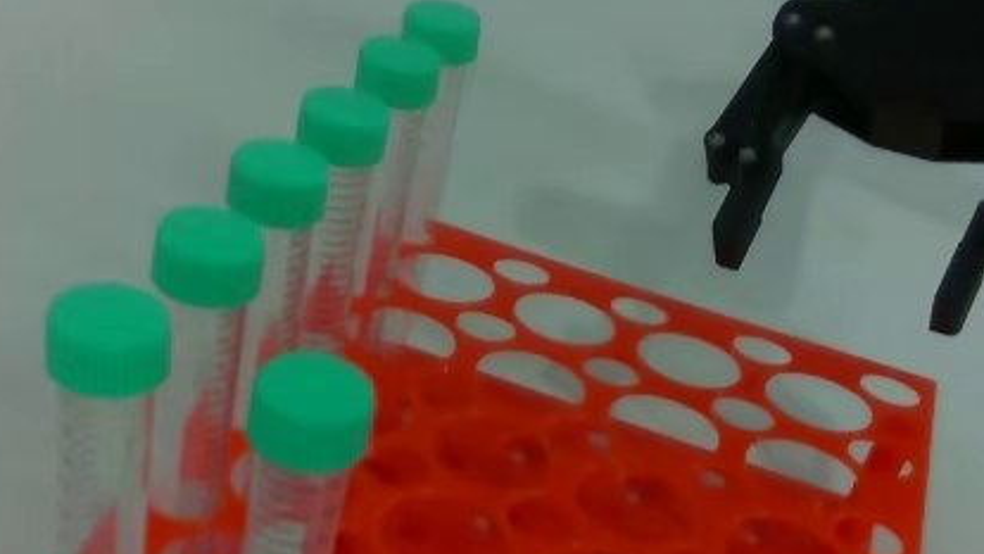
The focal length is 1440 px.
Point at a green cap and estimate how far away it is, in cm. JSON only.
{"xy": [105, 331], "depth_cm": 24.2}
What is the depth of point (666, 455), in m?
0.361
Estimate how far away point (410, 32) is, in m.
0.380
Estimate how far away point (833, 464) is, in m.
0.454
